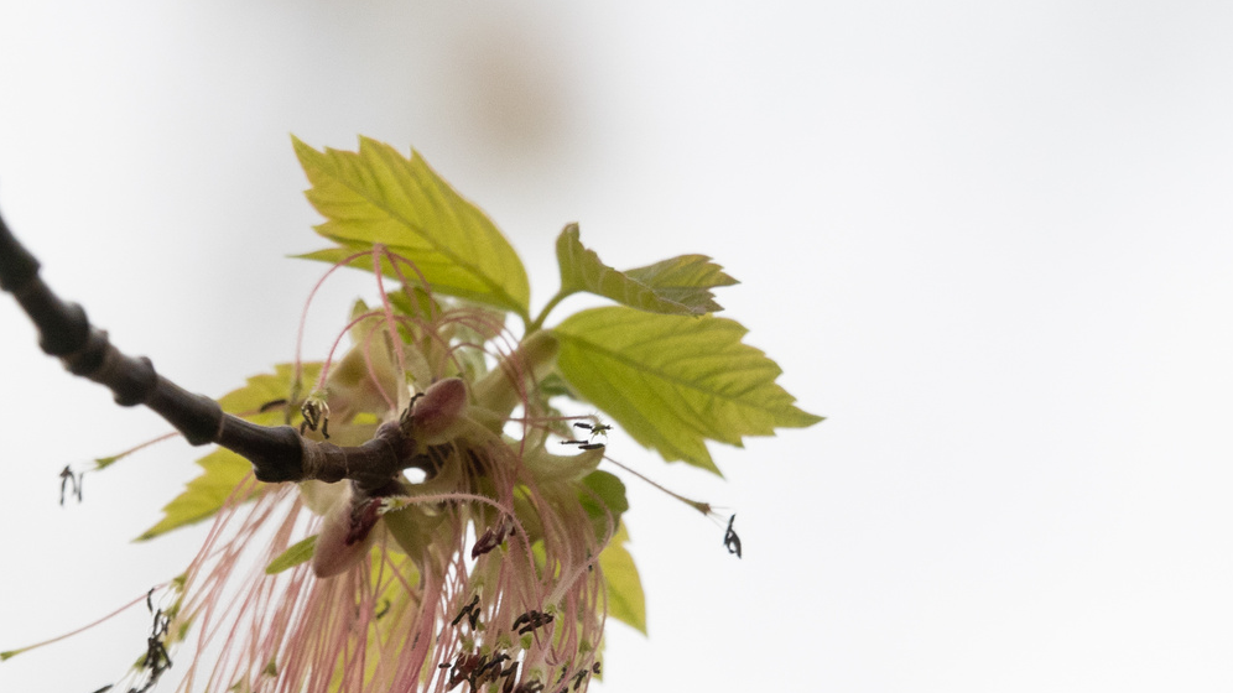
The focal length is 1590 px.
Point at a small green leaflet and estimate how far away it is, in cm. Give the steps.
Location: (675, 380)
Opposite edges: (552, 332), (815, 422)
Size in pixels = sqrt((815 - 552)**2 + (422 - 332)**2) = 278 px
True size ~ 2.4 cm
Distance = focal length * true size / size in pixels = 1590 * 2.4 / 278 = 13.7 cm
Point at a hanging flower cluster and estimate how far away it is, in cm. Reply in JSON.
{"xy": [410, 597], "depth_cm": 13.9}
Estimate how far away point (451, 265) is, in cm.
13.6
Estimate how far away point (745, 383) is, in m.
0.135
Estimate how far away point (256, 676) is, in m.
0.134
